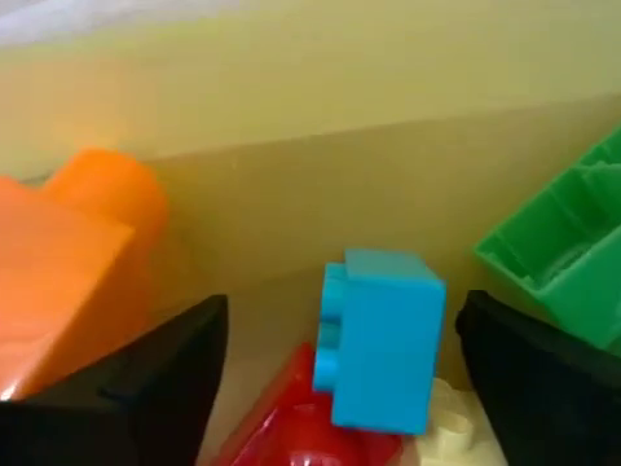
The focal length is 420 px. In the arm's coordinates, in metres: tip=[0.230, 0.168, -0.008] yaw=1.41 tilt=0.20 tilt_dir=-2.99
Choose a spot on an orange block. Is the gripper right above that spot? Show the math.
Orange block: pixel (5, 291)
Going straight down, the gripper lands at: (343, 310)
Gap right in the image ≈ -0.062 m
Gap up in the image ≈ 0.014 m
Image right, in the arm's axes = (cos(yaw), sin(yaw)) = (cos(1.41), sin(1.41)) = (0.160, 0.987)
Image up, in the arm's axes = (-sin(yaw), cos(yaw)) = (-0.987, 0.160)
Move = gap right × image right + gap up × image up = -0.062 × (0.160, 0.987) + 0.014 × (-0.987, 0.160) = (-0.024, -0.059) m
Goal = tip + move = (0.230, 0.168) + (-0.024, -0.059) = (0.206, 0.109) m
Length of the move = √((-0.024)² + (-0.059)²) = 0.064 m
Lined up (within 0.02 m)? 0.064 ≥ 0.02, so no
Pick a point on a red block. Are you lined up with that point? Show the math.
Red block: pixel (277, 434)
Going straight down, the gripper lands at: (343, 310)
Gap right in the image ≈ -0.015 m
Gap up in the image ≈ -0.025 m
Image right, in the arm's axes = (cos(yaw), sin(yaw)) = (cos(1.41), sin(1.41)) = (0.160, 0.987)
Image up, in the arm's axes = (-sin(yaw), cos(yaw)) = (-0.987, 0.160)
Move = gap right × image right + gap up × image up = -0.015 × (0.160, 0.987) + (-0.025) × (-0.987, 0.160) = (0.022, -0.019) m
Goal = tip + move = (0.230, 0.168) + (0.022, -0.019) = (0.252, 0.149) m
Length of the move = √(0.022² + (-0.019)²) = 0.029 m
Lined up (within 0.02 m)? 0.029 ≥ 0.02, so no
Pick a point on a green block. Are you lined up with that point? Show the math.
Green block: pixel (612, 246)
Going straight down, the gripper lands at: (343, 310)
Gap right in the image ≈ 0.050 m
Gap up in the image ≈ 0.021 m
Image right, in the arm's axes = (cos(yaw), sin(yaw)) = (cos(1.41), sin(1.41)) = (0.160, 0.987)
Image up, in the arm's axes = (-sin(yaw), cos(yaw)) = (-0.987, 0.160)
Move = gap right × image right + gap up × image up = 0.050 × (0.160, 0.987) + 0.021 × (-0.987, 0.160) = (-0.013, 0.053) m
Goal = tip + move = (0.230, 0.168) + (-0.013, 0.053) = (0.217, 0.221) m
Length of the move = √((-0.013)² + 0.053²) = 0.055 m
Lined up (within 0.02 m)? 0.055 ≥ 0.02, so no
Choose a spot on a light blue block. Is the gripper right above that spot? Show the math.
Light blue block: pixel (386, 339)
Going straight down, the gripper lands at: (343, 310)
Gap right in the image ≈ 0.007 m
Gap up in the image ≈ 0.004 m
Image right, in the arm's axes = (cos(yaw), sin(yaw)) = (cos(1.41), sin(1.41)) = (0.160, 0.987)
Image up, in the arm's axes = (-sin(yaw), cos(yaw)) = (-0.987, 0.160)
Move = gap right × image right + gap up × image up = 0.007 × (0.160, 0.987) + 0.004 × (-0.987, 0.160) = (-0.003, 0.008) m
Goal = tip + move = (0.230, 0.168) + (-0.003, 0.008) = (0.227, 0.176) m
Length of the move = √((-0.003)² + 0.008²) = 0.009 m
Lined up (within 0.02 m)? 0.009 < 0.02, so yes
